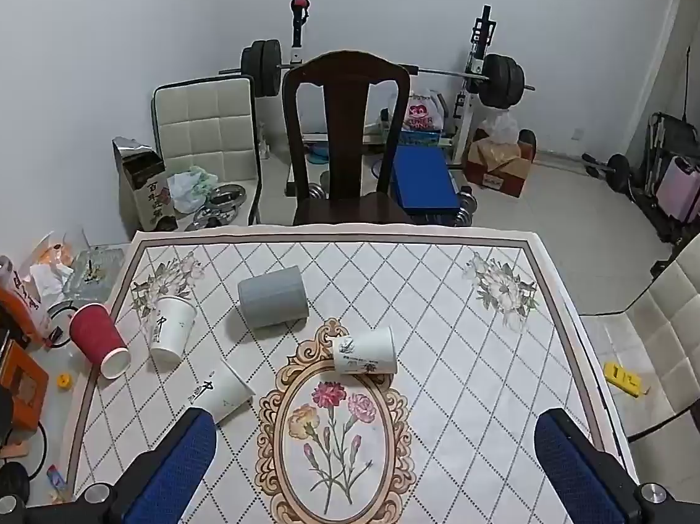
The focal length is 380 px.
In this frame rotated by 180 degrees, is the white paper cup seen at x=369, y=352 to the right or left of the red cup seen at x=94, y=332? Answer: Left
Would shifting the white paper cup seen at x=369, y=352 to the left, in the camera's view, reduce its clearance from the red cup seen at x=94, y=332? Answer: Yes
